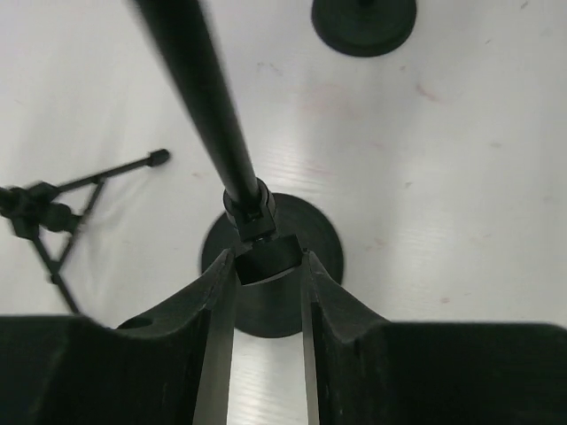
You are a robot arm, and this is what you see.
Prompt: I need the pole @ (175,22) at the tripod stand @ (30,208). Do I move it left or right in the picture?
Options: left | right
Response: left

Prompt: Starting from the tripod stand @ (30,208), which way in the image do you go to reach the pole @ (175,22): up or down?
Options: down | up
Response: up

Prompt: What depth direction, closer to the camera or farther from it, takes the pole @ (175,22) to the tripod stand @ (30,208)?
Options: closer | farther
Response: farther

